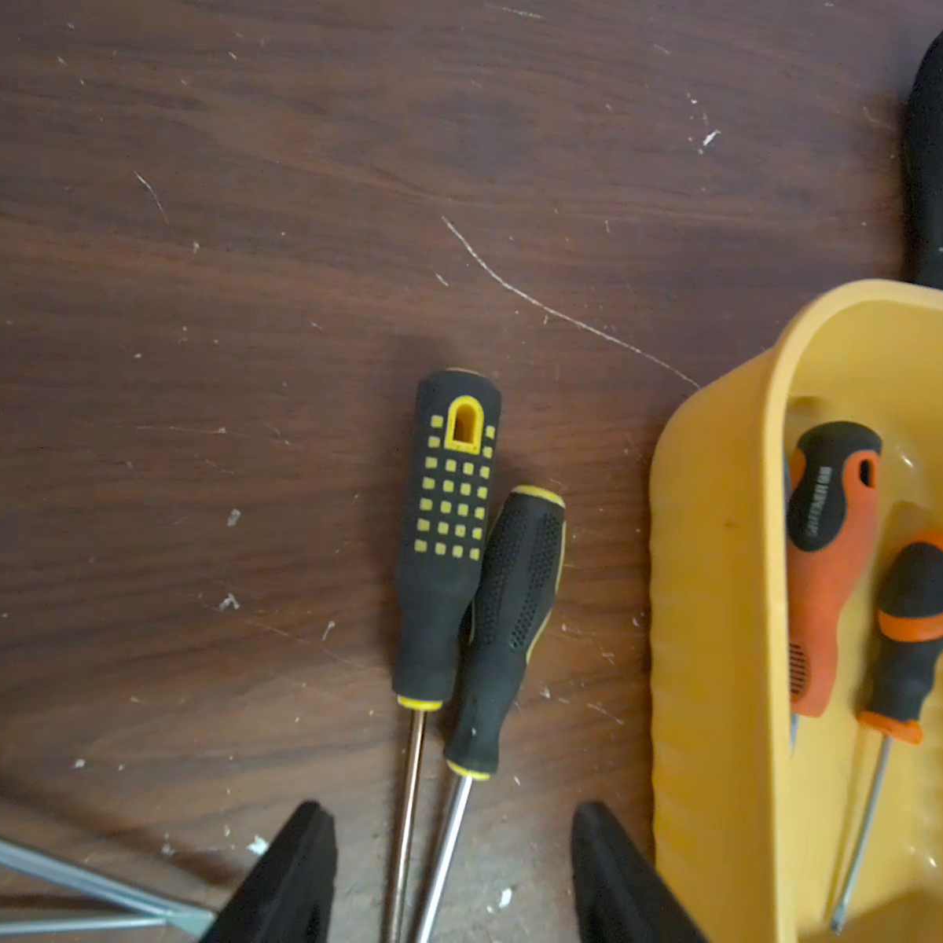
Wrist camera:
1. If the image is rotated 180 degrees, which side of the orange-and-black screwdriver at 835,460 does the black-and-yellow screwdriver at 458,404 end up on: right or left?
Right
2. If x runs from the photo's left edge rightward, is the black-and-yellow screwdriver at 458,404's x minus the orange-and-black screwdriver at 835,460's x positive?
No
